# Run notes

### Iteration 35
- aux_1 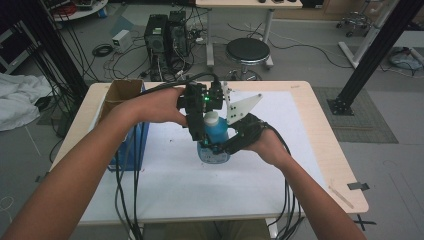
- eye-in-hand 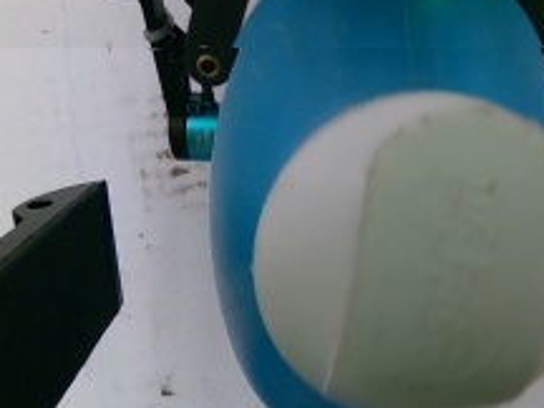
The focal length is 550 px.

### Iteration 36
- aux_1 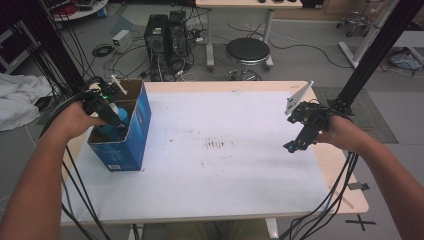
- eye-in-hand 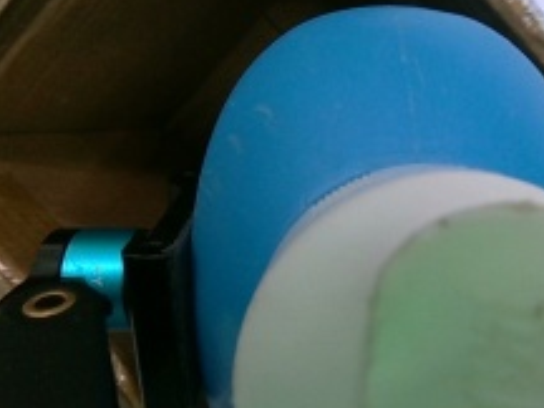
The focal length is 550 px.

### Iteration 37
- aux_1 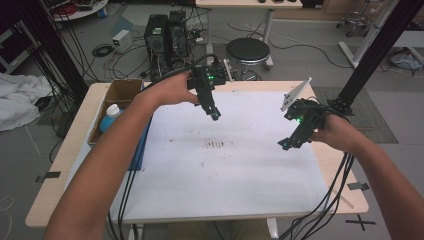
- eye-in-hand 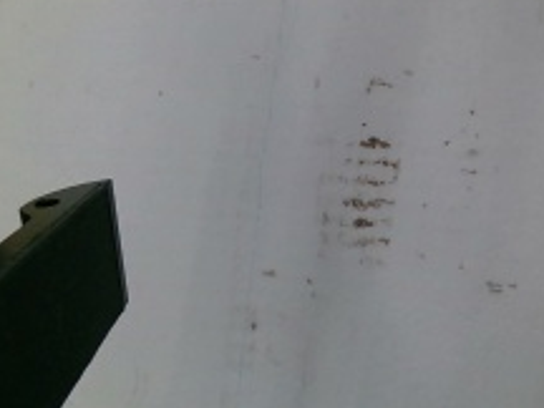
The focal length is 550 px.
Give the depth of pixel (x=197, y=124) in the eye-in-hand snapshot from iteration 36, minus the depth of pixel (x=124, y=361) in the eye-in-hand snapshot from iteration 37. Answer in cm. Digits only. -7.4
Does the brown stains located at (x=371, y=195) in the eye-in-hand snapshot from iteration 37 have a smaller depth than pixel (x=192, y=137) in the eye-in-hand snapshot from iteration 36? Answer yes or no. no
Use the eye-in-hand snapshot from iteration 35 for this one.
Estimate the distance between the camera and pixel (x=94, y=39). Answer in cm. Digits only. 32.9
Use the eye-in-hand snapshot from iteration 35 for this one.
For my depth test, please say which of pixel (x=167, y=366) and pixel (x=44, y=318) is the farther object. pixel (x=167, y=366)
